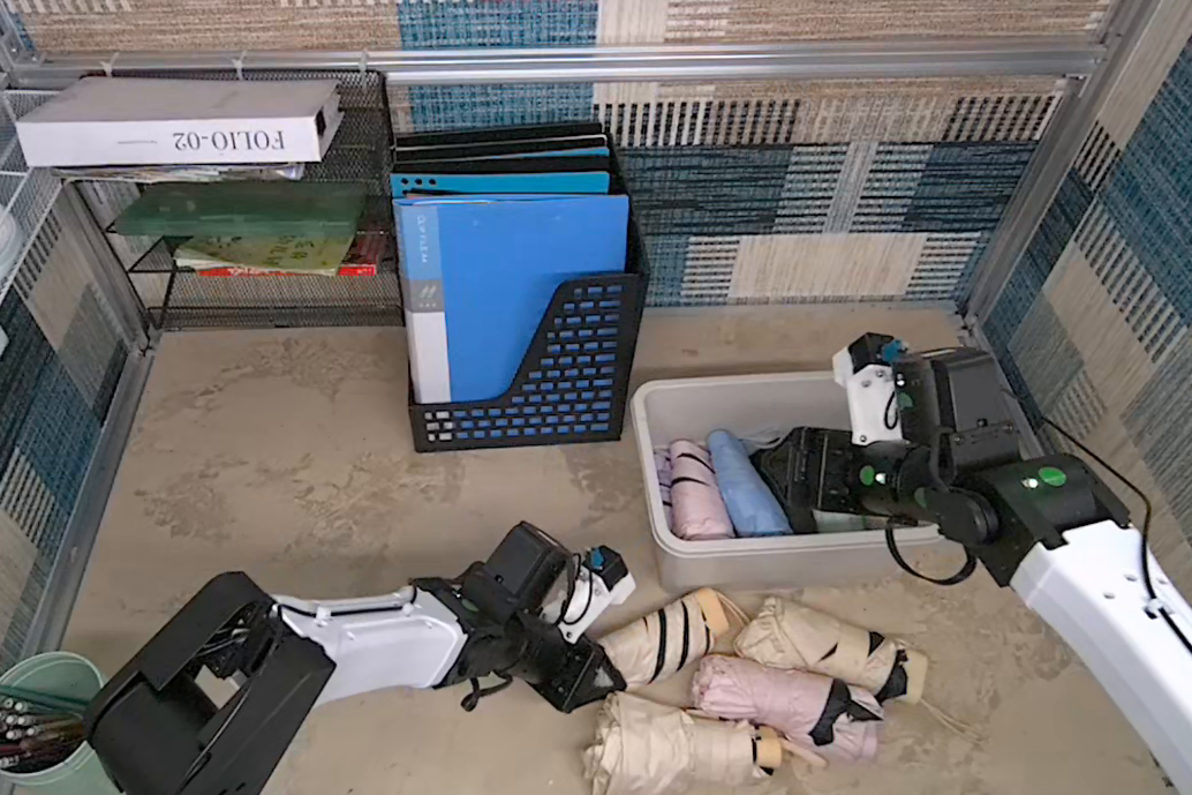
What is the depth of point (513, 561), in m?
0.742
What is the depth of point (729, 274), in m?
1.234
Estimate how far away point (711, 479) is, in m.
0.965
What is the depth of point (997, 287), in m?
1.218
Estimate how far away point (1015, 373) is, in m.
1.193
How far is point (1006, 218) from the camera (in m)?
1.129
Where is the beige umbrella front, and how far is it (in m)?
(640, 754), 0.796 m
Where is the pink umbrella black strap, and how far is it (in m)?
(835, 719), 0.827 m
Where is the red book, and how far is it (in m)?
(363, 257), 1.031 m
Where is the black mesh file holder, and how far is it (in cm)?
(581, 385), 100.7 cm
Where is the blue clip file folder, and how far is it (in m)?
(481, 276), 0.942 m
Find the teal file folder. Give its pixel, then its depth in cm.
(413, 182), 94.1 cm
